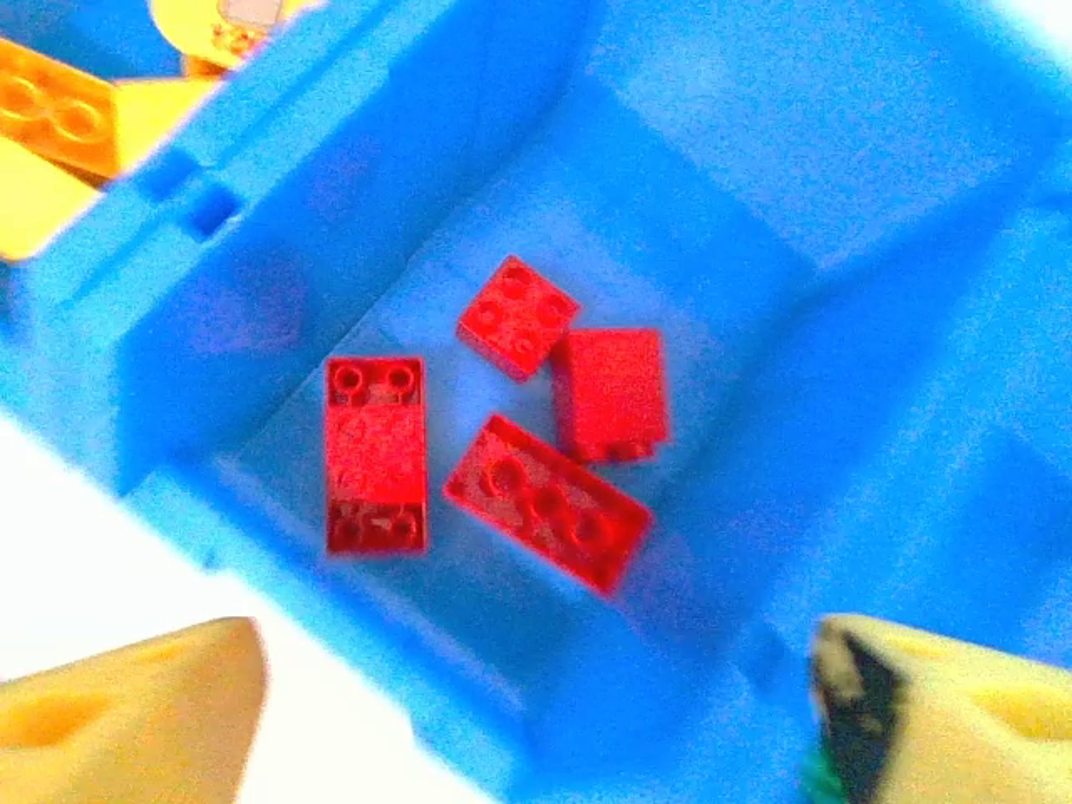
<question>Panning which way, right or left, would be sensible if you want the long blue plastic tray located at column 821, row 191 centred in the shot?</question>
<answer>right</answer>
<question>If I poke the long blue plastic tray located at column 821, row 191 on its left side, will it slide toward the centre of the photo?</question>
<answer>no</answer>
